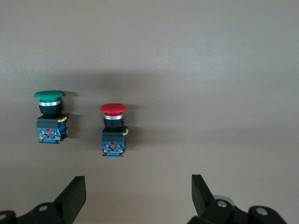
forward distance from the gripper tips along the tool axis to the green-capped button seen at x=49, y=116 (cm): 12
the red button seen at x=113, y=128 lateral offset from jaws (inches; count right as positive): -2
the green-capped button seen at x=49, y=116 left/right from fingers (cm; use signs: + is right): -14
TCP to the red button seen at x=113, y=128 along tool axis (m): 0.12
